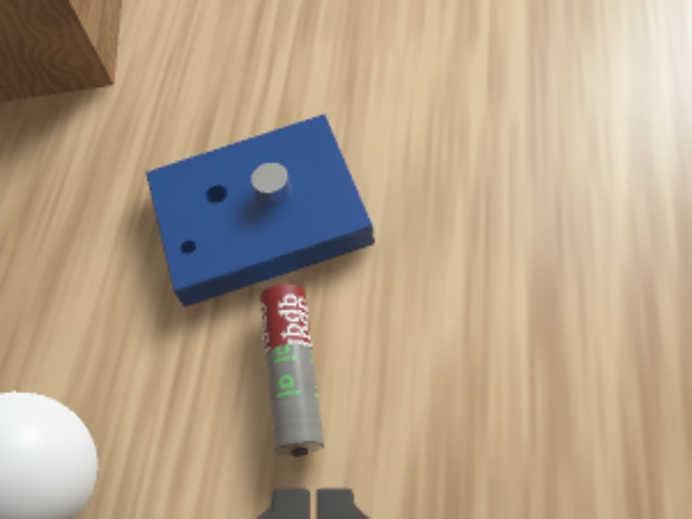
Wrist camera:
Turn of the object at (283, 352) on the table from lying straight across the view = 82 deg
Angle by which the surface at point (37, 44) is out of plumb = 0 deg
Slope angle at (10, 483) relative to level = 36 deg
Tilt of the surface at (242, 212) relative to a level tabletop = 0 deg
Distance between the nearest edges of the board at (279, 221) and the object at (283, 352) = 1 centimeter
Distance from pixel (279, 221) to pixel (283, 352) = 5 centimeters
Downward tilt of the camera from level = 59 deg
